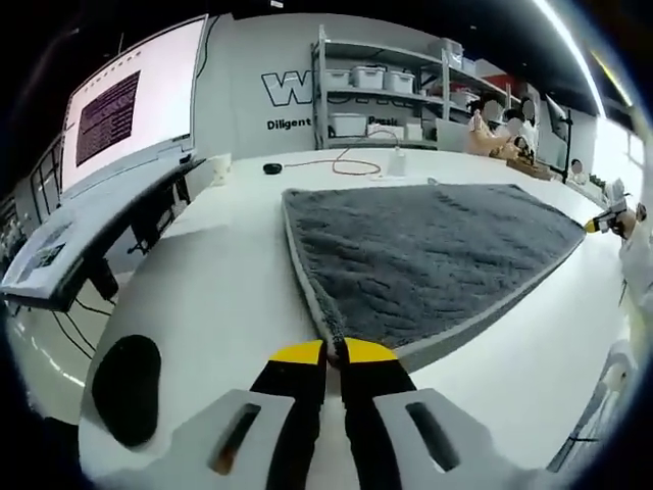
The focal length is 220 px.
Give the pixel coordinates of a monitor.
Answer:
[133,87]

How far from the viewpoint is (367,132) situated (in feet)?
7.157

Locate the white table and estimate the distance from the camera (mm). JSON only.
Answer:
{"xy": [214, 296], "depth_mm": 185}

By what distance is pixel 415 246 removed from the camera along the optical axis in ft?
0.747

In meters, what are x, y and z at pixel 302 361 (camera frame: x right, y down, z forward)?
(-0.013, 0.050, 0.083)

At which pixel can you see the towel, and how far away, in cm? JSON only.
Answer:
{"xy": [429, 255], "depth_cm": 21.2}

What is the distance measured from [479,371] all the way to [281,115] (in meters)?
2.731

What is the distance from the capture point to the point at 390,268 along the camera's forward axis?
0.191 m

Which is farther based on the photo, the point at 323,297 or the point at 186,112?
the point at 186,112

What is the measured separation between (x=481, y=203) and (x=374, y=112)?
267.2 cm

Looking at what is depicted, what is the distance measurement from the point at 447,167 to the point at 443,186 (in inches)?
13.07

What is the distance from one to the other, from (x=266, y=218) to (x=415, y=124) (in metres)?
2.727

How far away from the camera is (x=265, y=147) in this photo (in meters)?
2.319

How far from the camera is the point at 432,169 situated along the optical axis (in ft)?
2.038

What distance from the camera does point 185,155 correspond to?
185 mm

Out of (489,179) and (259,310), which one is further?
(489,179)

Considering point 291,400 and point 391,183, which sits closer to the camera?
point 291,400

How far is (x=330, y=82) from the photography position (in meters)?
1.767

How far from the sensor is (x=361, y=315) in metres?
0.148

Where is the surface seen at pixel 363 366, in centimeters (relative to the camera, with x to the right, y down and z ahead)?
(1.3, 5.0, 7.9)
